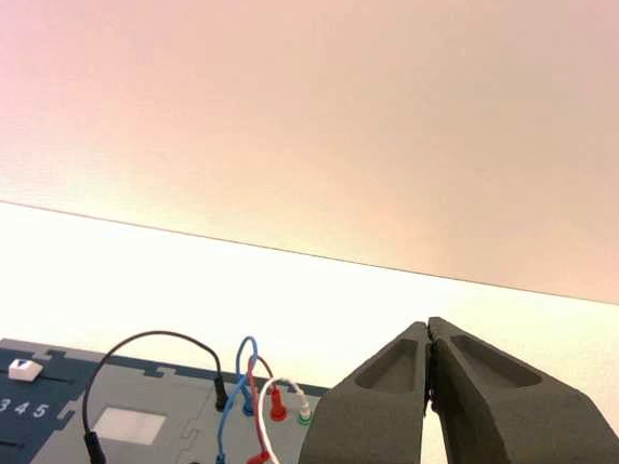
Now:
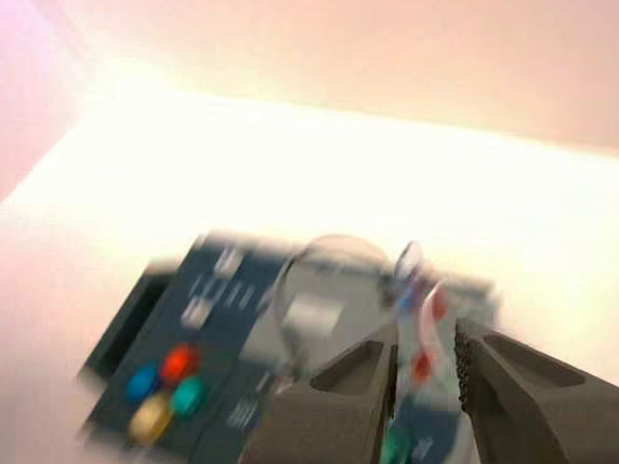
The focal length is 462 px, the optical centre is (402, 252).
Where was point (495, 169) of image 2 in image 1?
[345, 283]
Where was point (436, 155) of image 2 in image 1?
[290, 267]
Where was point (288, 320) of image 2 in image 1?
[99, 429]
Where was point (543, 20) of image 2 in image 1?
[387, 155]
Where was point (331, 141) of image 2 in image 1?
[180, 248]
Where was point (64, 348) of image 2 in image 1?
out of view
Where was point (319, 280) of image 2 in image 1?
[138, 385]
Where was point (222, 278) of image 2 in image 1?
[15, 383]
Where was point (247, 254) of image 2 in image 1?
[55, 354]
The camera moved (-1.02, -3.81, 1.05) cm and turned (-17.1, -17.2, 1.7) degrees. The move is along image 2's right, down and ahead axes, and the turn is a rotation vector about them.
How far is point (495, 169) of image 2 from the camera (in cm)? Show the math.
Same point in image 1: (345, 283)
Lens distortion: small
Corrected for the turn = (345, 283) rotated by (17.1, 17.2, -1.7) degrees = (485, 141)
Shift in y = 141 − 169 = -28 px
Pixels from centre = 141 − 252 = -111 px
Depth = (focal length × move down − pixels from centre × move ahead) / shift = (462 × (-3.81) − (-111) × 1.05) / (-28) = (-1760.22 − (-116.55)) / (-28) = -1643.67 / (-28) = 58.7 cm
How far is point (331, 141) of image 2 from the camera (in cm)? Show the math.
Same point in image 1: (180, 248)
Lens distortion: small
Corrected for the turn = (180, 248) rotated by (17.1, 17.2, -1.7) degrees = (326, 116)
Shift in y = 116 − 141 = -25 px
Pixels from centre = 116 − 252 = -136 px
Depth = (focal length × move down − pixels from centre × move ahead) / shift = (462 × (-3.81) − (-136) × 1.05) / (-25) = (-1760.22 − (-142.8)) / (-25) = -1617.42 / (-25) = 64.7 cm
